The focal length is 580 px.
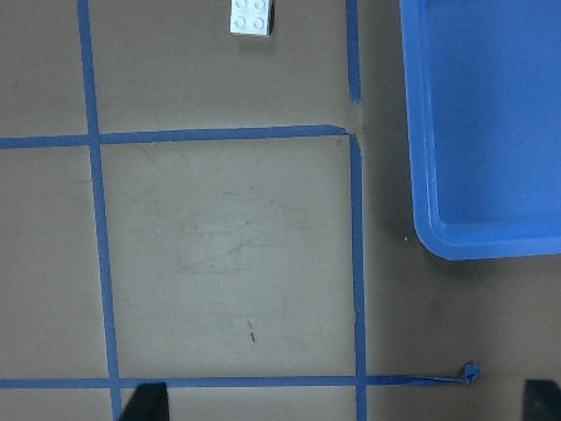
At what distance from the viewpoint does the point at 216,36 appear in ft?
1.688

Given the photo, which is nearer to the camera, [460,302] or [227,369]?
[460,302]

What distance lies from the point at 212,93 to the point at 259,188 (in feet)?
0.318

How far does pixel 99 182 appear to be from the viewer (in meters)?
0.551

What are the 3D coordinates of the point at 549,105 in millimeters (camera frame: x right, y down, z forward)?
(235, -92, 496)

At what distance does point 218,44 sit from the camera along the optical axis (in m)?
0.516

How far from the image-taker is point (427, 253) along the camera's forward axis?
0.534 metres

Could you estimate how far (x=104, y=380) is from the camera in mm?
590

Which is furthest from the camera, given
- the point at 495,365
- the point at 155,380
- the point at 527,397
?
the point at 155,380

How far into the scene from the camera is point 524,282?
53.0 centimetres

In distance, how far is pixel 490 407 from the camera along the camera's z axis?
55.7 centimetres

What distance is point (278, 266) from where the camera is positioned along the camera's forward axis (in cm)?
55.0

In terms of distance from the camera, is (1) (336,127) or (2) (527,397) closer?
(2) (527,397)

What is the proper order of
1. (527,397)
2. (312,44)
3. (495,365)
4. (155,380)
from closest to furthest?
(527,397)
(312,44)
(495,365)
(155,380)

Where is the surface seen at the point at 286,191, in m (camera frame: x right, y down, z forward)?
(0.005, -0.018, 0.535)

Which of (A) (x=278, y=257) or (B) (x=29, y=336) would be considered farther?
(B) (x=29, y=336)

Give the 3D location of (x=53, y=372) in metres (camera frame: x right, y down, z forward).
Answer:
(-0.224, 0.160, 0.593)

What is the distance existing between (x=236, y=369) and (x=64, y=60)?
33.1cm

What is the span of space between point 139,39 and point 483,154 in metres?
0.326

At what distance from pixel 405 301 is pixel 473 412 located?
0.129 metres

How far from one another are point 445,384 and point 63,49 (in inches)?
18.62

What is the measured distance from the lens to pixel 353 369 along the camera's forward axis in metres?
0.563

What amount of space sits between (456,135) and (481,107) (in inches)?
1.30
